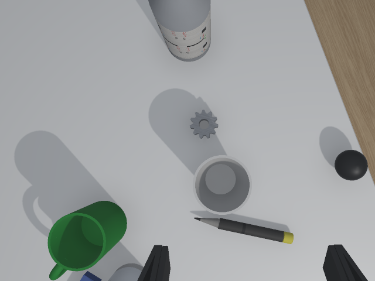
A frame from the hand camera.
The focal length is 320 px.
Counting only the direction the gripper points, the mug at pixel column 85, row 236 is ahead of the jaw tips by 25cm.
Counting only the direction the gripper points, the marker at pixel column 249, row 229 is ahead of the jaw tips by 25cm.
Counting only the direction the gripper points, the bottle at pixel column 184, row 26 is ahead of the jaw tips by 28cm.
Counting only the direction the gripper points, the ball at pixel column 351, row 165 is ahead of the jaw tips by 28cm.
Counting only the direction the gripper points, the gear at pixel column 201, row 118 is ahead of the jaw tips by 33cm.
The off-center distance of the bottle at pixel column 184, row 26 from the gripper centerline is 4cm left.
